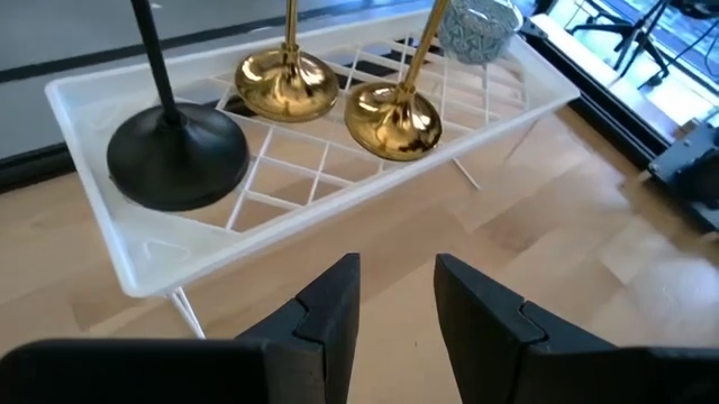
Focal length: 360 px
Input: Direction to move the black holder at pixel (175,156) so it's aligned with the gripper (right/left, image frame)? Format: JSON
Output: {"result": "right"}
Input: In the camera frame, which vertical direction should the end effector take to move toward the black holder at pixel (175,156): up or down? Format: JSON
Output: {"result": "up"}
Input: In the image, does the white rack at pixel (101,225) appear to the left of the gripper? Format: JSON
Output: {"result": true}
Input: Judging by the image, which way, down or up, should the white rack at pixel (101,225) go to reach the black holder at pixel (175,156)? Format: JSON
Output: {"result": "up"}
